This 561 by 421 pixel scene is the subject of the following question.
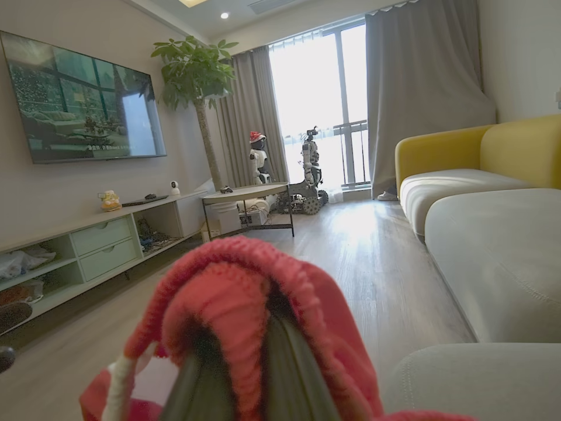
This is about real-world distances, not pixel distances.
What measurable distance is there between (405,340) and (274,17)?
385.7cm

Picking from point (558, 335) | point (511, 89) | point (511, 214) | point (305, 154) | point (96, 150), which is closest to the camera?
point (558, 335)

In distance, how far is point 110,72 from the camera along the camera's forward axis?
2105mm

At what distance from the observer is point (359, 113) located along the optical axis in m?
3.718

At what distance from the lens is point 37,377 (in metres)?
1.023

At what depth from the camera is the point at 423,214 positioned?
5.629 feet

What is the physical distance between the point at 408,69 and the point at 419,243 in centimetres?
216.8

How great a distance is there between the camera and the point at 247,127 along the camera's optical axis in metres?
3.770

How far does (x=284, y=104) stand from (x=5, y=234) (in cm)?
322.6

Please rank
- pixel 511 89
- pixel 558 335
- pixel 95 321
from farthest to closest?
pixel 511 89 > pixel 95 321 > pixel 558 335

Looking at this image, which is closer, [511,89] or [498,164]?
[498,164]

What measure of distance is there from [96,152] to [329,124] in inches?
109.12

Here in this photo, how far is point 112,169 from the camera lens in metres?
2.112

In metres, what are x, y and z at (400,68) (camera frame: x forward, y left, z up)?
(3.237, -1.272, 1.525)

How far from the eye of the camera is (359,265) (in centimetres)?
171.7

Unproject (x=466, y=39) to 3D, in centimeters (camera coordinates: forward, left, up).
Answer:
(306.6, -186.0, 172.2)

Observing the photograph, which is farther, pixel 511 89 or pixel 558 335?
pixel 511 89

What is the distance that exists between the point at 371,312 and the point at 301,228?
1.558m

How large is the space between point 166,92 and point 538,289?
3008 millimetres

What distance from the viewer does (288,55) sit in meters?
3.737

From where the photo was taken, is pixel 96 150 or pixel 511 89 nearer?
pixel 96 150

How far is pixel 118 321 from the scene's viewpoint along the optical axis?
1.409 meters

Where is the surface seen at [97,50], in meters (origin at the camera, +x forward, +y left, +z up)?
(2.089, 1.420, 1.247)
